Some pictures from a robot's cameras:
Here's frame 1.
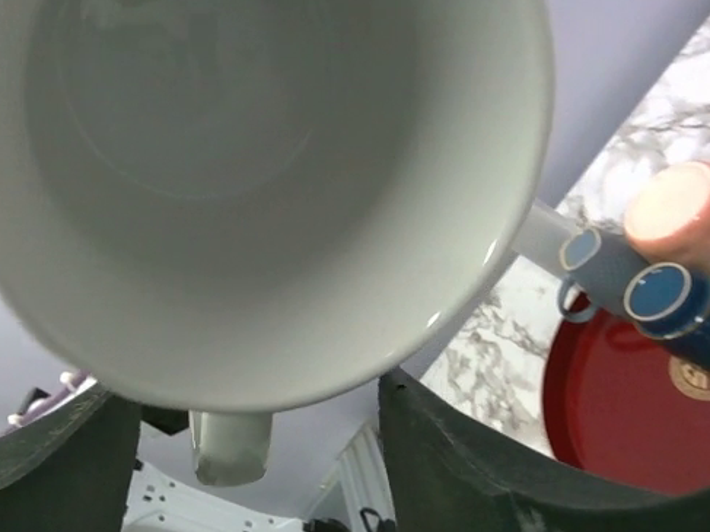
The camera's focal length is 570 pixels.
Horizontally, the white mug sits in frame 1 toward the left.
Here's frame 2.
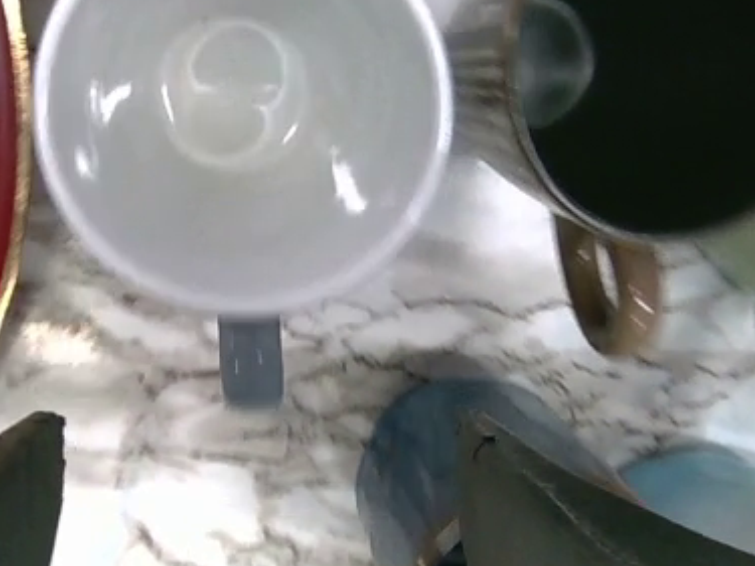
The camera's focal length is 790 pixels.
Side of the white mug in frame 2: left.
